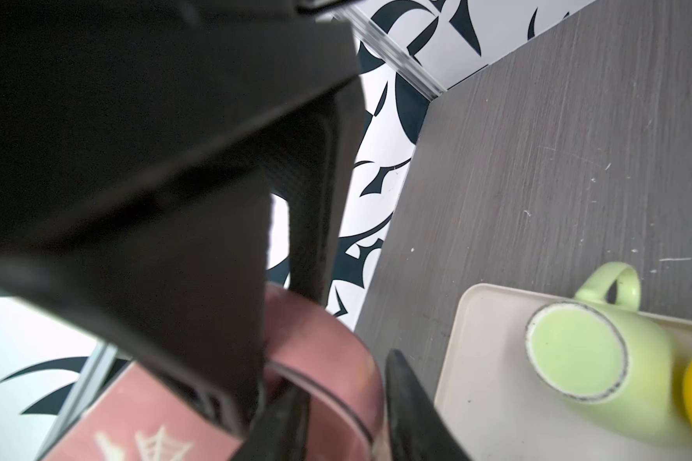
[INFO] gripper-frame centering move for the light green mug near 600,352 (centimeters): 15.6 to the right / 5.4 down
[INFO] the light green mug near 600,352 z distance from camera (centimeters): 16.0
